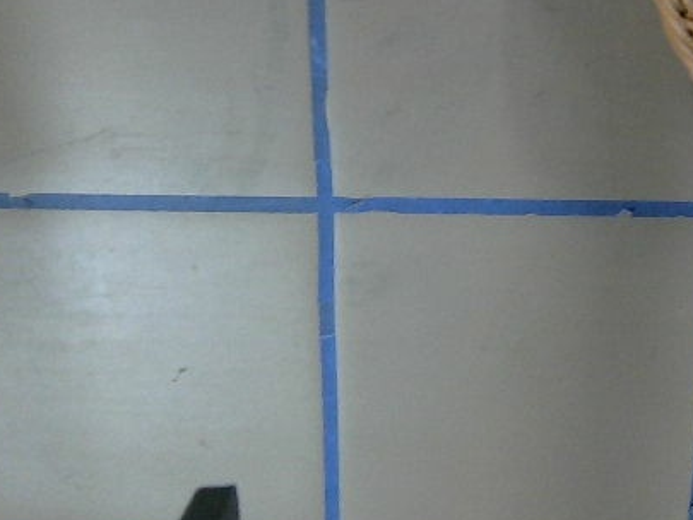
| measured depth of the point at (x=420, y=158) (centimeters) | 45.4 |
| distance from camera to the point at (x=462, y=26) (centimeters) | 42.9 |
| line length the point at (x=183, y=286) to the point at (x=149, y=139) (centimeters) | 9.1 |
